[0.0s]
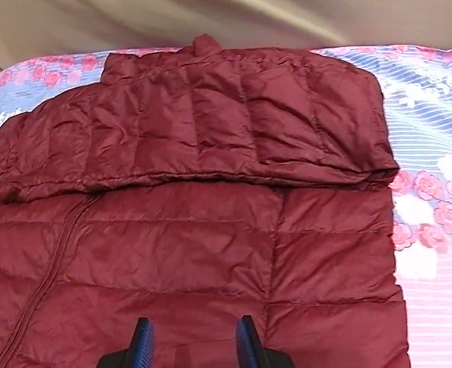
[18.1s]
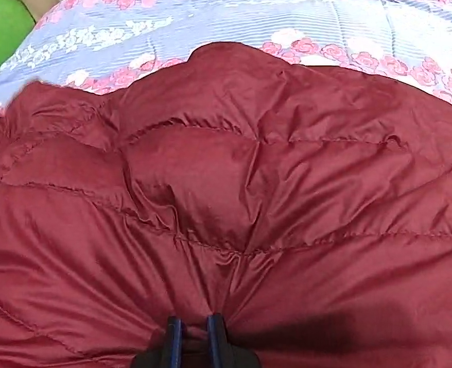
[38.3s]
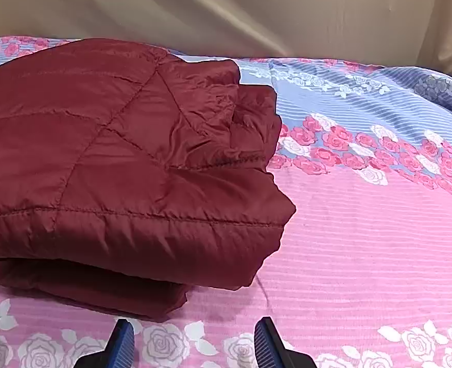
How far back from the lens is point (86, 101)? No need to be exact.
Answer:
18 cm
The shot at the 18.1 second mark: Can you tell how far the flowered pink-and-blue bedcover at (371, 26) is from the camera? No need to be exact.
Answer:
30 cm
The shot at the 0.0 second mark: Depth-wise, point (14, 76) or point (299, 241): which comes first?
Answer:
point (299, 241)
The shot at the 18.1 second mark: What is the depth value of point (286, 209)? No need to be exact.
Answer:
12 cm
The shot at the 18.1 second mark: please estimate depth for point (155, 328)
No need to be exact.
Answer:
11 cm
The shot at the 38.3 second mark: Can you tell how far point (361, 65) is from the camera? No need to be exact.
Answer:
59 cm
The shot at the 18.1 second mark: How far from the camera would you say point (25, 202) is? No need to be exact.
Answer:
13 cm
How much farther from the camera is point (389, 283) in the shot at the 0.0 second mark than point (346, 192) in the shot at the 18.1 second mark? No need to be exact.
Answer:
5 cm
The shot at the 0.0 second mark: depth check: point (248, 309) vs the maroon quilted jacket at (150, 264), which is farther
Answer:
the maroon quilted jacket at (150, 264)
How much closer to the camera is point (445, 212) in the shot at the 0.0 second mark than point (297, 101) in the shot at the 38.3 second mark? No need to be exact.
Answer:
20 cm
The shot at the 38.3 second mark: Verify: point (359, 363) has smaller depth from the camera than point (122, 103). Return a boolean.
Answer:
true
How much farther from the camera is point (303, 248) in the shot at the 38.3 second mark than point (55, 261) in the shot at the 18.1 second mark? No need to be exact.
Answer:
10 cm
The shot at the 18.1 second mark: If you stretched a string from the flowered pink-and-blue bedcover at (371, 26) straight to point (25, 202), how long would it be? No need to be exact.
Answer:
36 cm
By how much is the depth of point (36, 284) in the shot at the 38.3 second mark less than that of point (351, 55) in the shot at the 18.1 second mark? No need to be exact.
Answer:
13 cm
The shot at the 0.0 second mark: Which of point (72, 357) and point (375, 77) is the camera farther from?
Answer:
point (375, 77)
